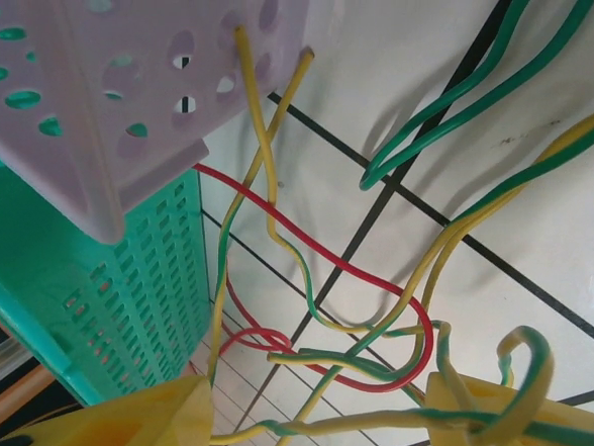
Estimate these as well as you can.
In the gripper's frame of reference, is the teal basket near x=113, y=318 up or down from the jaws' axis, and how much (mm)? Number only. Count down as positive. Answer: 31
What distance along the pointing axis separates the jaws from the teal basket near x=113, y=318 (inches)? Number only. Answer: 2.8
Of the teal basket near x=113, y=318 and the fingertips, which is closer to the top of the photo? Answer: the teal basket near x=113, y=318
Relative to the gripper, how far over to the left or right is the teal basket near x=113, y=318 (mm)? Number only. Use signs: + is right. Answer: -87
